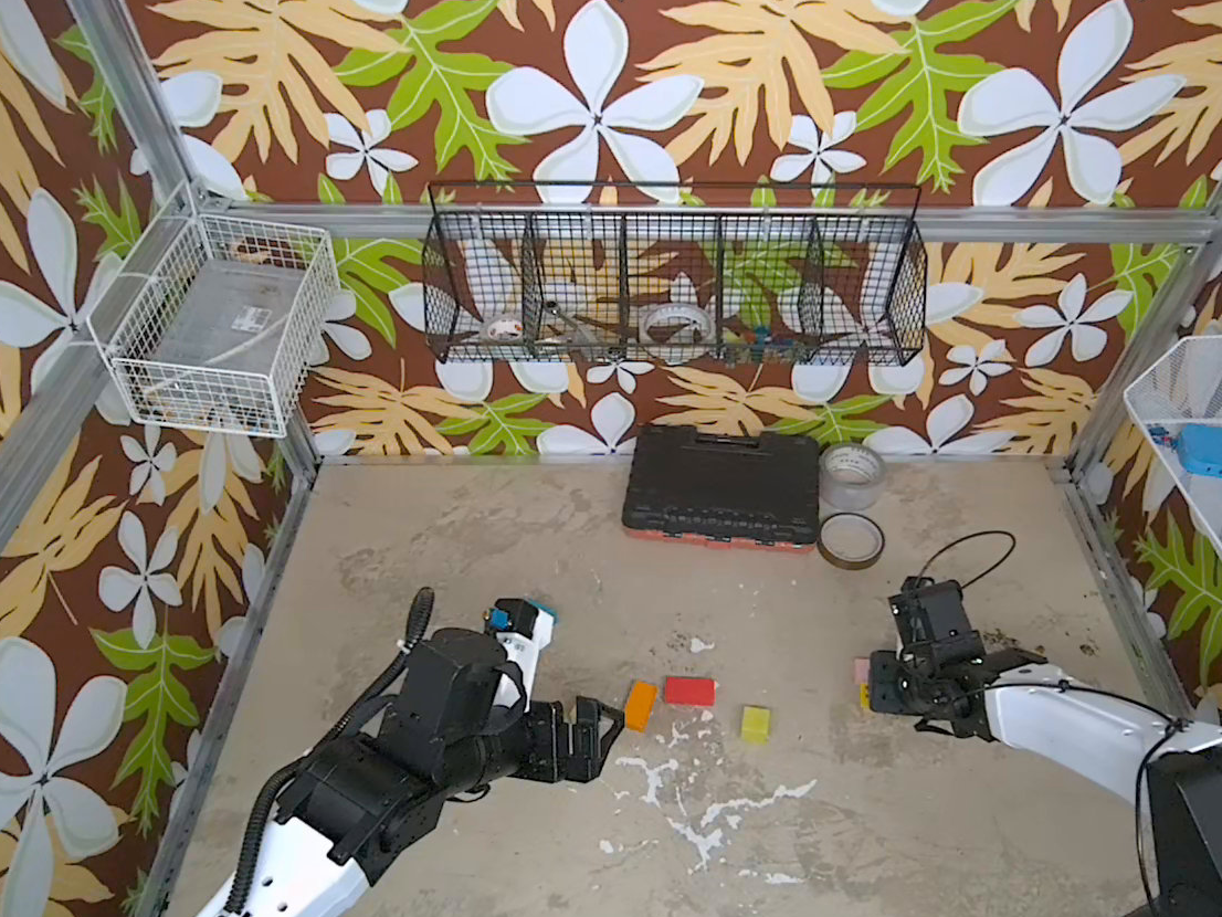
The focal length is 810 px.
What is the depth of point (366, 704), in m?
0.579
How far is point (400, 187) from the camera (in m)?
0.932
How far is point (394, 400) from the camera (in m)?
1.183
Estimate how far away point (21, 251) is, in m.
0.696
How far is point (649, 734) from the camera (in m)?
0.947
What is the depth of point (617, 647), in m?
1.027
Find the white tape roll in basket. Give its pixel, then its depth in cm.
(665, 320), 100.2 cm
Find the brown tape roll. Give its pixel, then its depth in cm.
(846, 540), 112.0 cm
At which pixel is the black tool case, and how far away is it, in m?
(685, 484), 1.149 m
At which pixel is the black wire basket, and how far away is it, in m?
(560, 271), 0.991 m
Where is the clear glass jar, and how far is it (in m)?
(849, 475), 1.202 m
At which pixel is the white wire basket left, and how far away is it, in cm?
(218, 320), 87.8 cm
